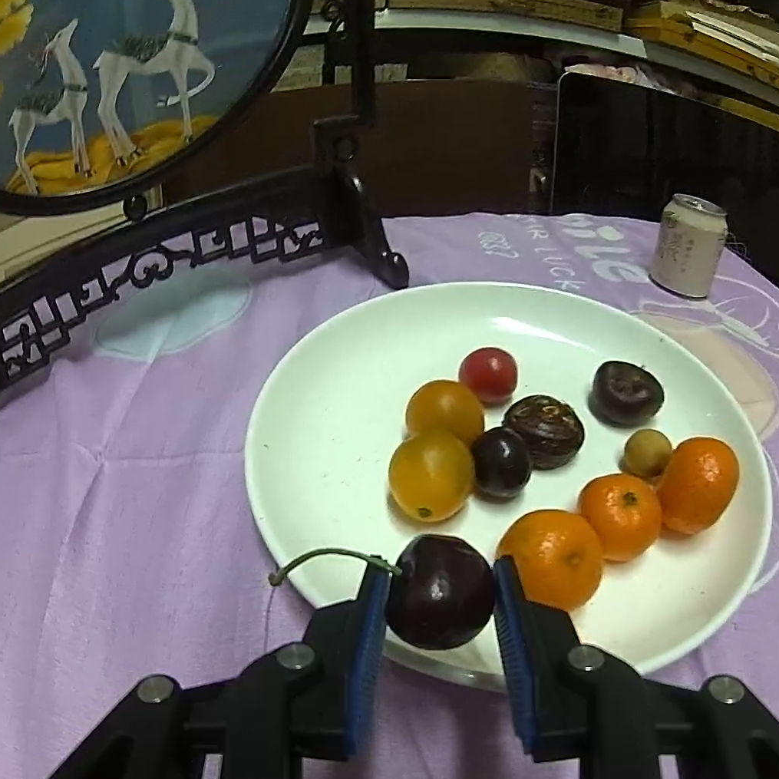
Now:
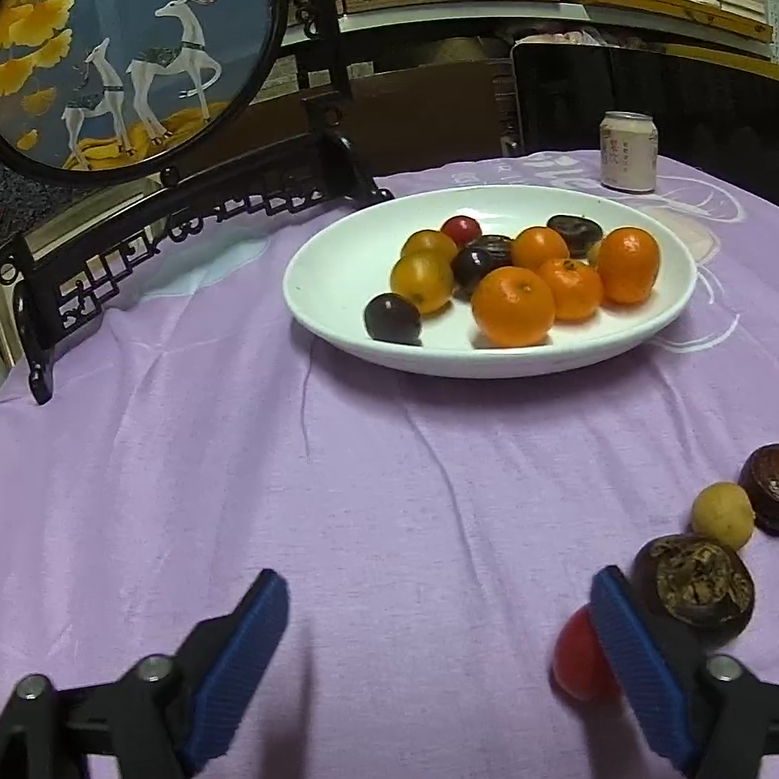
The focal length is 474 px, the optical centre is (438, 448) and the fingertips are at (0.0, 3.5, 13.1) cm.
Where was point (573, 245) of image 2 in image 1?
[626, 415]
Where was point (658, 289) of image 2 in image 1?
[724, 520]
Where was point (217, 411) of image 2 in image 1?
[162, 601]
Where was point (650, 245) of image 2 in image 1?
[731, 475]
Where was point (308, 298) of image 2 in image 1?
[276, 467]
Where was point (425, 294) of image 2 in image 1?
[436, 506]
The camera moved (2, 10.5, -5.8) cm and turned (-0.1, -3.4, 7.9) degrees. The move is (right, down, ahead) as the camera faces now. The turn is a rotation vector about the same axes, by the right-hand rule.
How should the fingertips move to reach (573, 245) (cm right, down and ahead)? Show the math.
Match in image 1: (626, 415)
Lens distortion: too large to triangulate
Estimated depth ~ 29.2 cm
Right of the camera ~ 9.2 cm
Down from the camera ~ -13.8 cm
From the fingertips = (right, down, depth) - fingertips = (9.2, -13.8, 29.2) - (0.0, 3.5, 13.1) = (9.2, -17.3, 16.1) cm
If I closed now, would that point be between the fingertips? no
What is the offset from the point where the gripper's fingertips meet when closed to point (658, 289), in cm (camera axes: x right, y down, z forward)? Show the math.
Match in image 1: (724, 520)
Lens distortion: too large to triangulate
Estimated depth ~ 25.0 cm
Right of the camera ~ 13.1 cm
Down from the camera ~ -9.5 cm
From the fingertips = (right, down, depth) - fingertips = (13.1, -9.5, 25.0) - (0.0, 3.5, 13.1) = (13.1, -13.0, 11.9) cm
If I closed now, would that point be between the fingertips? no
